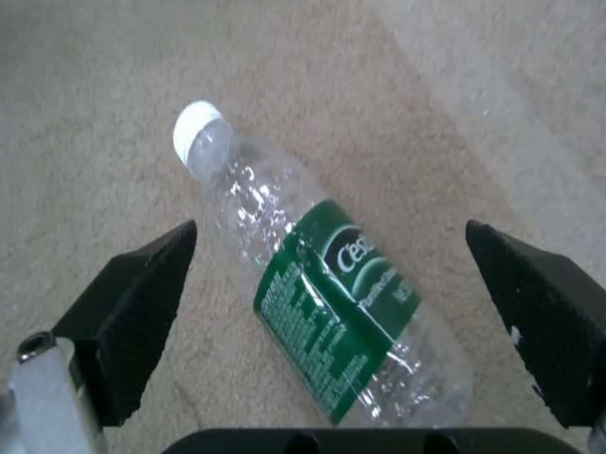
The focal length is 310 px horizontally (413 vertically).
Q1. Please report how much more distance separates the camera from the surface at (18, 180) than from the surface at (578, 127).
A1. 3.4 centimetres.

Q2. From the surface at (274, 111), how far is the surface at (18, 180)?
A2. 18.9 centimetres.

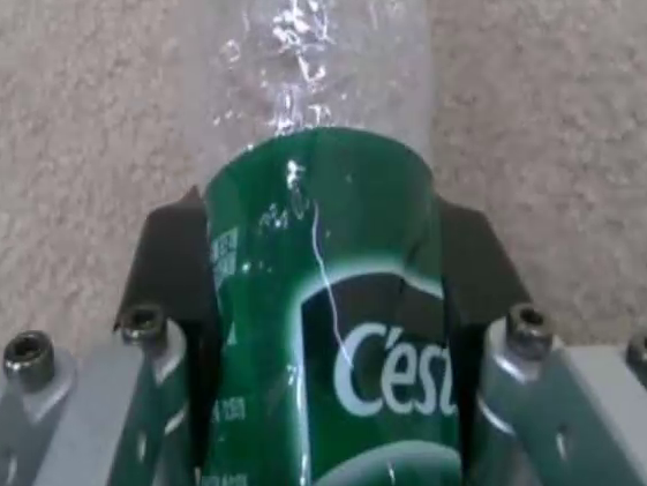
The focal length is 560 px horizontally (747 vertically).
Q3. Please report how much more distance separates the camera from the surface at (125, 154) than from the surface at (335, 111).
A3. 5.5 centimetres.

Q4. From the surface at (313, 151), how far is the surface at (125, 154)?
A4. 8.3 centimetres.

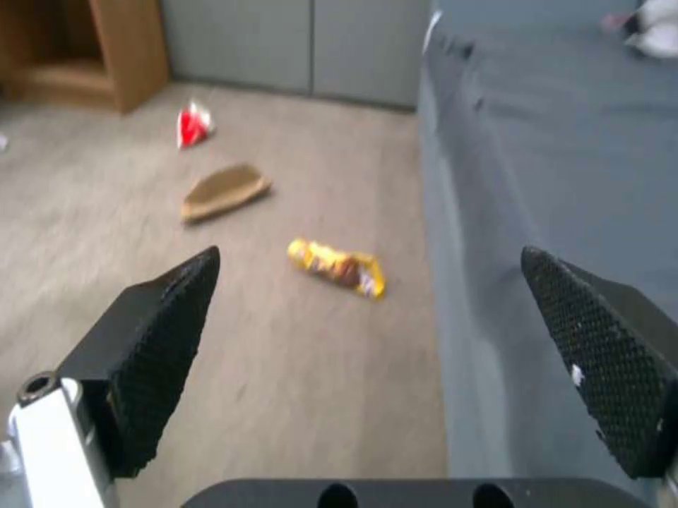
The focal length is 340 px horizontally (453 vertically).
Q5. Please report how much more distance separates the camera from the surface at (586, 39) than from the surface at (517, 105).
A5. 26.3 centimetres.

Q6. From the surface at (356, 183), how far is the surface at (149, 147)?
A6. 61.2 centimetres.

